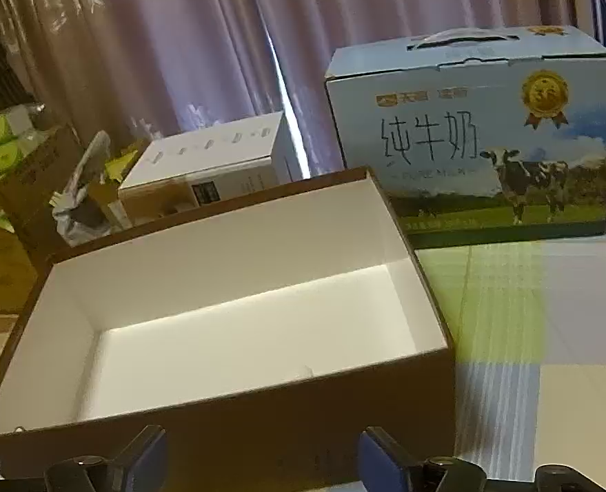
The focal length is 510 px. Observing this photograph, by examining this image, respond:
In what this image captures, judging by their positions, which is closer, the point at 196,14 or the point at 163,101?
the point at 196,14

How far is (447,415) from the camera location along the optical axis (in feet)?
1.015

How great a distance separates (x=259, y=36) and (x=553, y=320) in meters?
1.219

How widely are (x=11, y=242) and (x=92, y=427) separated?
94.7 centimetres

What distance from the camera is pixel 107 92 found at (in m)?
1.638

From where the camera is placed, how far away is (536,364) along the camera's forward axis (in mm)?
388

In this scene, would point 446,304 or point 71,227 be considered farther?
point 71,227

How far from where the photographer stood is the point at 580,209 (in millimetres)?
485

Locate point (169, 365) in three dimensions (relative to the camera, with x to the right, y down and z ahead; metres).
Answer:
(-0.132, 0.117, 0.488)

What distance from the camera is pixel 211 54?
59.03 inches

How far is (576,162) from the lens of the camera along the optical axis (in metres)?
0.455

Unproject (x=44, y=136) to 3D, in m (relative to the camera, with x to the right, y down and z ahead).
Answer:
(-0.701, -0.321, 1.277)

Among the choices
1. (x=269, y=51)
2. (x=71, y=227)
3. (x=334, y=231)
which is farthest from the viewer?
(x=269, y=51)

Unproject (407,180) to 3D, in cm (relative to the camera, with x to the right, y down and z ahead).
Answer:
(10.4, -6.6, 50.5)

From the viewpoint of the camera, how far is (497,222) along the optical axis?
514mm

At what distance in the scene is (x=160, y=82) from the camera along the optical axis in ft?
5.194

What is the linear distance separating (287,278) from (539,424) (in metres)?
0.292

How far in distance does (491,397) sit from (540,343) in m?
0.074

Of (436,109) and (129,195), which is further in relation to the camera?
(129,195)

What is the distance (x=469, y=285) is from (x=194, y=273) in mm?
278

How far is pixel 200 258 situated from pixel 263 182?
0.333 ft

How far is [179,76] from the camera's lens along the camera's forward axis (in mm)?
1561

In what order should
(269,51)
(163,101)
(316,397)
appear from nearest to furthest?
1. (316,397)
2. (269,51)
3. (163,101)
